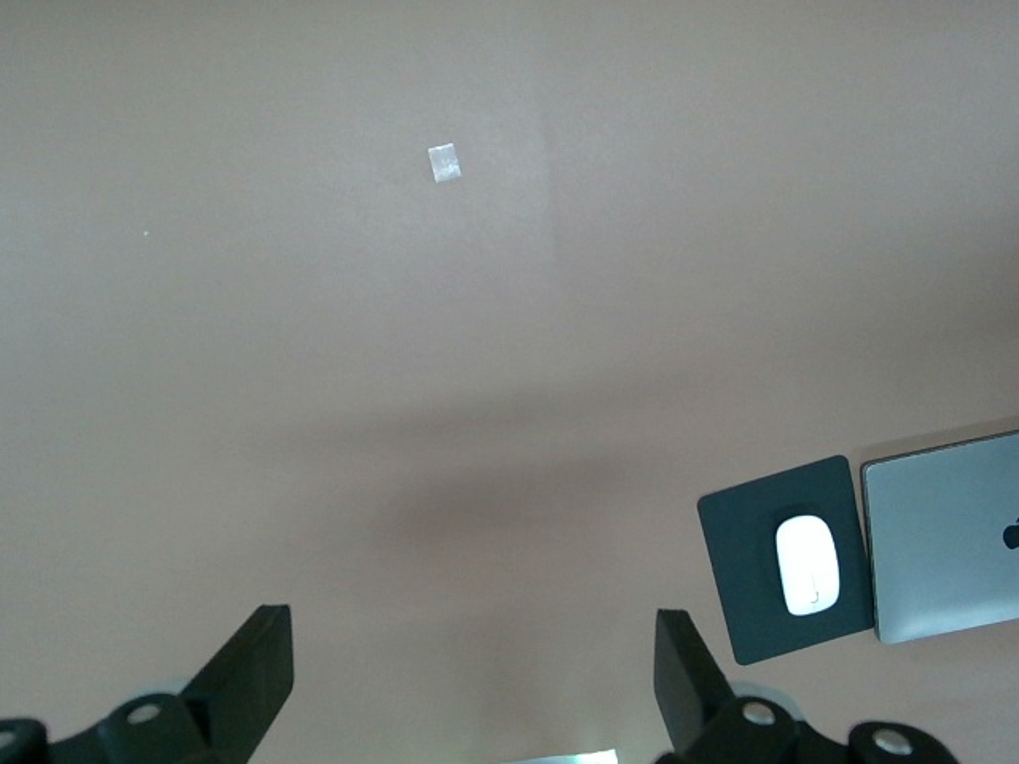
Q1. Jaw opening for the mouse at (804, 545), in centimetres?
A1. 5.9

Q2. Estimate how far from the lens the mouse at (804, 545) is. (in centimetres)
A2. 62.8

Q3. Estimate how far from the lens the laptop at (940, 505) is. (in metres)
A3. 0.634

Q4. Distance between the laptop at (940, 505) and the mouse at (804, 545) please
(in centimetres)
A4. 15.0

